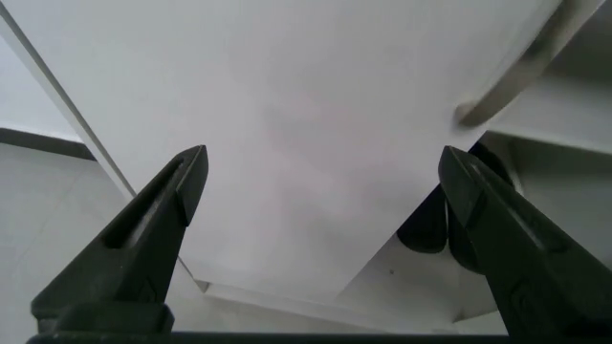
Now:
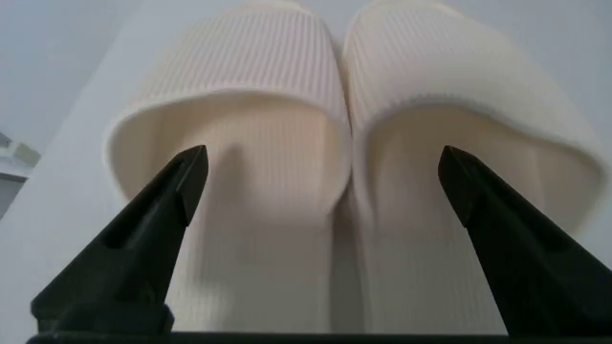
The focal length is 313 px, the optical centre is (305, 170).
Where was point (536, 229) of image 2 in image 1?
on the gripper
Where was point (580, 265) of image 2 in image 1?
on the gripper
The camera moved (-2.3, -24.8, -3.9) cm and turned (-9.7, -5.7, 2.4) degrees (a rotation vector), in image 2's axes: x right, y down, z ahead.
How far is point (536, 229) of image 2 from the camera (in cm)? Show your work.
Match in image 1: it moves with the camera, so can't triangulate
Depth by eye ~ 8.0 cm
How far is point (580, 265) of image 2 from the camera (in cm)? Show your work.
Match in image 1: it moves with the camera, so can't triangulate
Depth by eye ~ 7.0 cm
